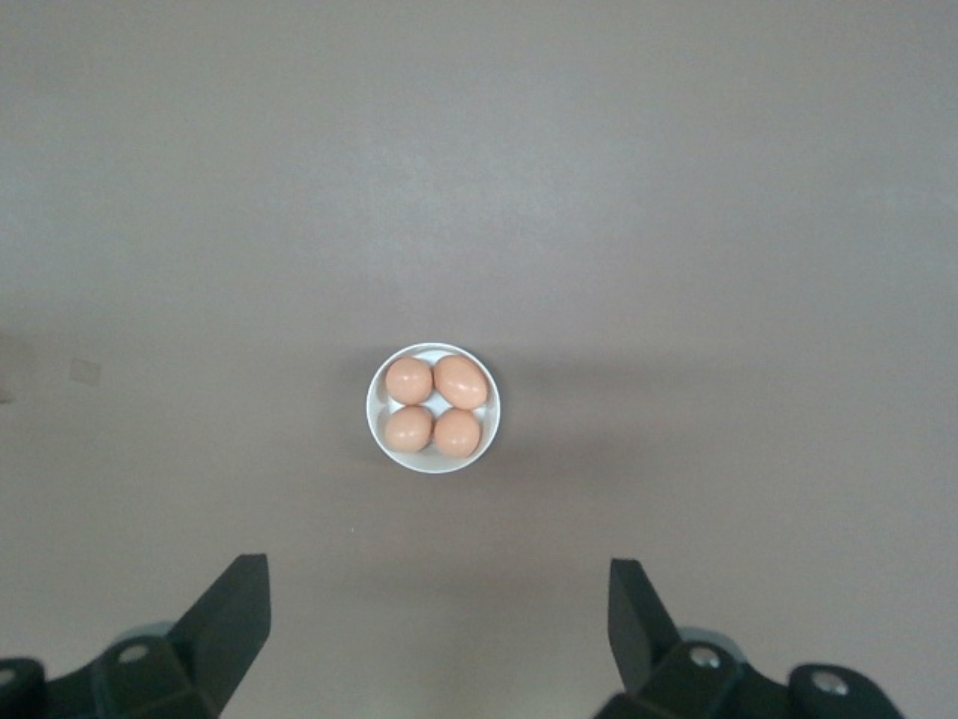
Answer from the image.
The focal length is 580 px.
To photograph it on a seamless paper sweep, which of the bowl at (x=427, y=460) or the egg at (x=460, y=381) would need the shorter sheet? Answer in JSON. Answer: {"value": "the egg"}
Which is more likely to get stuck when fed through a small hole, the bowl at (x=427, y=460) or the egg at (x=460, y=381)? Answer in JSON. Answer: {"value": "the bowl"}
